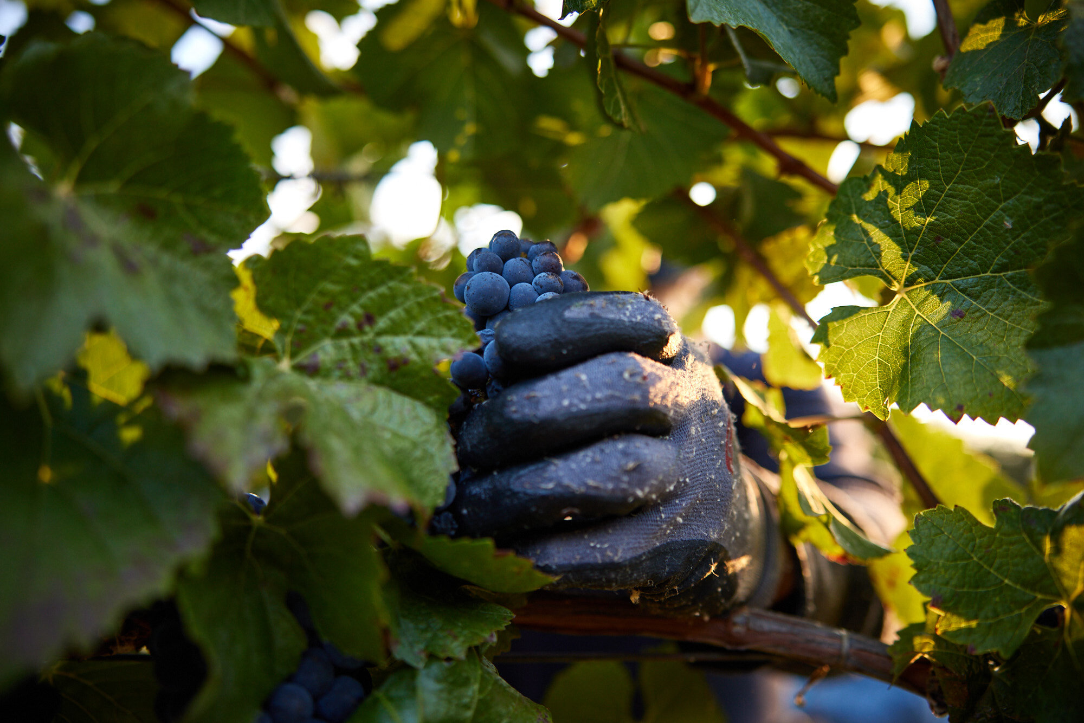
**Does the green grape leaf at x=323, y=426 sit beyond the 42 cm mark from the camera? (yes/no)**
no

**For the black work glove and the point at x=78, y=245, which is farther from the camera?**
the black work glove

**How far away from the viewer does the point at x=931, y=540 sit in cm?**
26 cm

**Compute the depth of the grape cluster at x=502, y=296 in camera coordinates. I need it in cm.**
27 cm

**Distance of the point at x=524, y=449 from the lens in cm?**
23 cm

**Measure the black work glove at x=614, y=458 to the green grape leaf at x=323, y=426, straight line. I need it in cm.**
9 cm

**So is the point at x=976, y=73 further from the camera than 20 cm, would you say? (yes/no)**
yes

